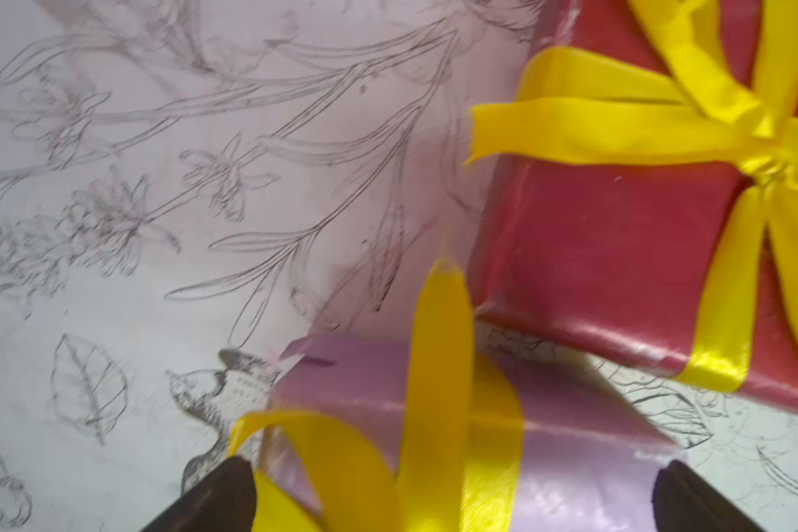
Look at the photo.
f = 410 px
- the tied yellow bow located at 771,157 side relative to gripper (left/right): Right.
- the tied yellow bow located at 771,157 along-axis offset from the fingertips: 2.3 inches.
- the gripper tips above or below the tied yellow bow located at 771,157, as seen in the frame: Below.
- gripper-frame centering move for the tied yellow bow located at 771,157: 3.7 inches to the right; 2.2 inches up.
